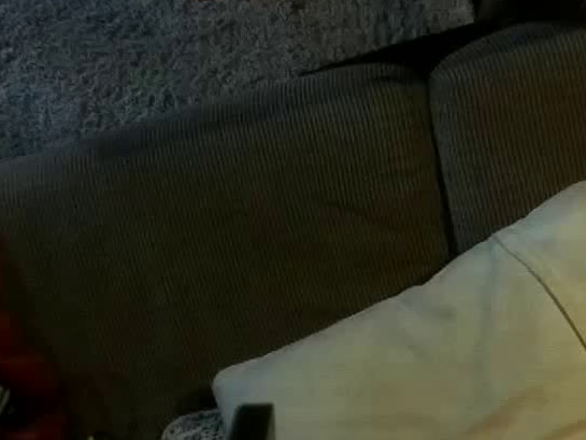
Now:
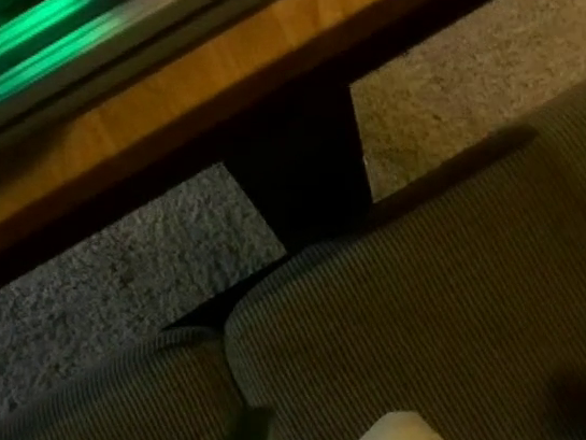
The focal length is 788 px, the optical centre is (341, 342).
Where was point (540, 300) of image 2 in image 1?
out of view
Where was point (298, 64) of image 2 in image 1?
out of view
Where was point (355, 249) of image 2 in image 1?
[572, 37]
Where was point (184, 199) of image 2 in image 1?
out of view
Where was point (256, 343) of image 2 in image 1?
[462, 97]
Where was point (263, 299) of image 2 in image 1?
[479, 60]
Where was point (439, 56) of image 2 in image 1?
out of view
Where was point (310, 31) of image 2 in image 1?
out of view
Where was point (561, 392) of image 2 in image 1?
out of view
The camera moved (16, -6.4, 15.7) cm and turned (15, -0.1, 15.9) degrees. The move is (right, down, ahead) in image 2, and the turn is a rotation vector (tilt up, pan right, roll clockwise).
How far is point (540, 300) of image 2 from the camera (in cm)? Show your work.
Match in image 1: out of view, so can't triangulate
Depth ≈ 68.9 cm
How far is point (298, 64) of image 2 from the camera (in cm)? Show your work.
Match in image 1: out of view, so can't triangulate
Depth ≈ 46.7 cm
